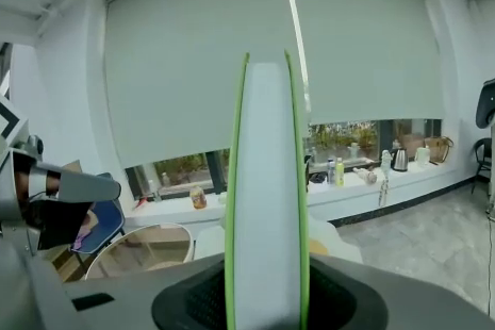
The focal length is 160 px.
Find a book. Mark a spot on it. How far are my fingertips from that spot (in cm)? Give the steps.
Where the fingertips would meet: at (259, 247), depth ~ 10.7 cm
Book: at (267, 218), depth ~ 7.7 cm
Forward = object depth - fingertip depth = 7.7 - 10.7 = -3.0 cm
Right of the fingertips ~ 0.6 cm
Down from the fingertips ~ -3.0 cm
Straight-line distance = sqrt(forward**2 + right**2 + down**2) = sqrt((-3.0)**2 + 0.6**2 + (-3.0)**2) = 4.3 cm
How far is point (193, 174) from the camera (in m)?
1.60
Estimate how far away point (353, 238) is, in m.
1.18
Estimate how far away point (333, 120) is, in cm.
125.4
